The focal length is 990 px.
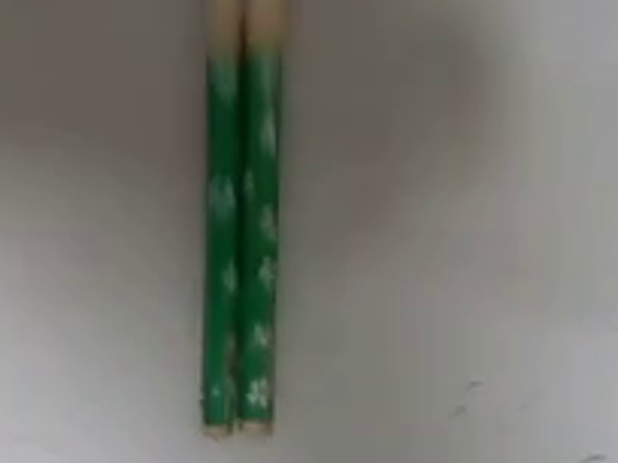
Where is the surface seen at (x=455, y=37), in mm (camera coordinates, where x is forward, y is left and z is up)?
(200, -28, 37)

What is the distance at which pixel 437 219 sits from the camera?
20.3 centimetres

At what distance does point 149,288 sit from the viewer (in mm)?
197

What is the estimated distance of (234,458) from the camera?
20.2 centimetres

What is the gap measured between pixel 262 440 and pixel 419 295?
4.4 centimetres

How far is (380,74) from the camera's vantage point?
199 mm

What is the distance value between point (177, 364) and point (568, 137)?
90 millimetres

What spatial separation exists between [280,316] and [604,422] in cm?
7.1

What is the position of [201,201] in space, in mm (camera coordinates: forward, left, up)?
(196, 21, 6)

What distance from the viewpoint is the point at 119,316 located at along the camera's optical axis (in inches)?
7.75

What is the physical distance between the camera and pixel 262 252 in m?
0.194

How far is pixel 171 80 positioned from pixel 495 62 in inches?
2.48

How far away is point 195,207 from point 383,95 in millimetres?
42

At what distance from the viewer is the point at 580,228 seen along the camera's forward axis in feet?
0.676

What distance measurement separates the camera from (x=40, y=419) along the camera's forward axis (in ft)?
0.647

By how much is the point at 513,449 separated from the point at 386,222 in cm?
5.5

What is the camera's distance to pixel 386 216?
7.94 inches

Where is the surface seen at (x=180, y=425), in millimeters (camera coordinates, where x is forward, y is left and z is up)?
(200, 27, -40)
